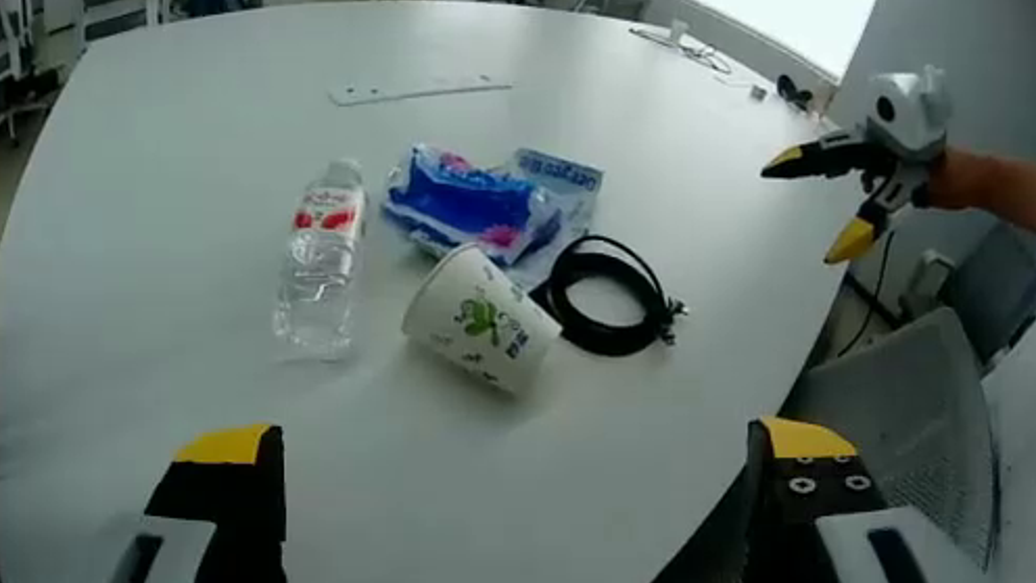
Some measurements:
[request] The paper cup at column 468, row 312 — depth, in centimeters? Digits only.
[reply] 24.7
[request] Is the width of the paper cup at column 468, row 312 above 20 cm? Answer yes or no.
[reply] No
